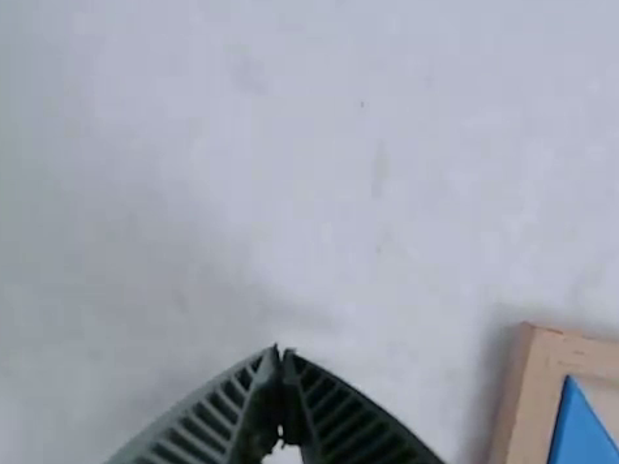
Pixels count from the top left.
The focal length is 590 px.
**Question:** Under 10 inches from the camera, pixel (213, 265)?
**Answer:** Yes

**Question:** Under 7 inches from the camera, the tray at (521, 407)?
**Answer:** Yes

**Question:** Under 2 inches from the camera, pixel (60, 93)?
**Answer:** No

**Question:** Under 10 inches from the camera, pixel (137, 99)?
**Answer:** Yes

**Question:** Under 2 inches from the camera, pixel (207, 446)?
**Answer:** No

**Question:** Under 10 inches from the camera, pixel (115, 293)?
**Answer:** Yes

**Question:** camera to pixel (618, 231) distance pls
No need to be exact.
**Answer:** About 5 inches

